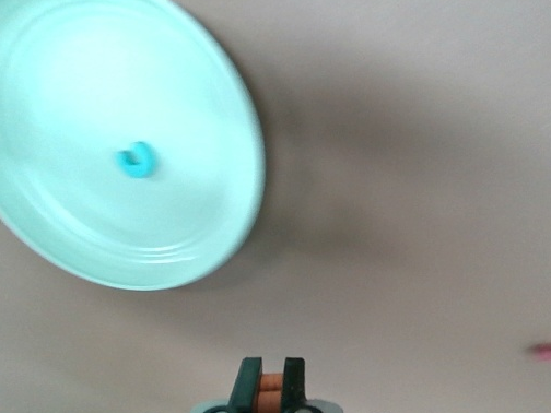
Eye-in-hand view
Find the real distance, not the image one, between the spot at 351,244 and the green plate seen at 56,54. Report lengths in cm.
22.0 centimetres
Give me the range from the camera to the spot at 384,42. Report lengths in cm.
23.2 centimetres
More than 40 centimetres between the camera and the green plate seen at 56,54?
Nope
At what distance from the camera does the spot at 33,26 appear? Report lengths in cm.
25.8 centimetres
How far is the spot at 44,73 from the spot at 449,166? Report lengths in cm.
25.7 centimetres
